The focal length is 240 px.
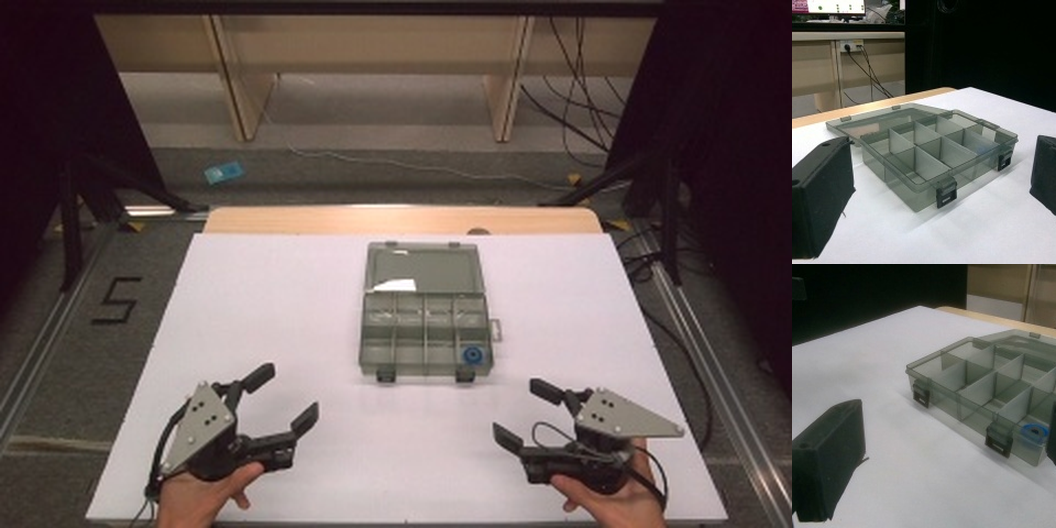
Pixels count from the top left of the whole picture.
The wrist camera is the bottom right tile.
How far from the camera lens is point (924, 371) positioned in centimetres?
33.8

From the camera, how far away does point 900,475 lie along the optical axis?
22.7 centimetres

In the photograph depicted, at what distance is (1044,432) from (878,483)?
0.171 meters

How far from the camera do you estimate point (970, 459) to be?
0.234 metres

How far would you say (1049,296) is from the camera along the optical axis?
165.1 centimetres

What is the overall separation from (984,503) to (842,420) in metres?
0.164

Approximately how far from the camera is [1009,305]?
207.0cm

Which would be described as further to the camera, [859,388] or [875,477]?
[859,388]

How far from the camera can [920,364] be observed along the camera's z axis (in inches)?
12.91

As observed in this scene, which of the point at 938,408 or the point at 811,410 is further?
the point at 811,410

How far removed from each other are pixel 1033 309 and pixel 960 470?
6.395 feet

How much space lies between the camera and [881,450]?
0.255 meters

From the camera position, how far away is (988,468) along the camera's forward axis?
22.3cm

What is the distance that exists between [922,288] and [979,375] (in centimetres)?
90.7

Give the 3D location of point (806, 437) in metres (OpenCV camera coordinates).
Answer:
(-0.032, 0.011, 0.067)

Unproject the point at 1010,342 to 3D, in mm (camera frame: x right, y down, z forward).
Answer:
(156, -96, 425)

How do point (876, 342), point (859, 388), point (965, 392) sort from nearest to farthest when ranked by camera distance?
point (965, 392), point (859, 388), point (876, 342)
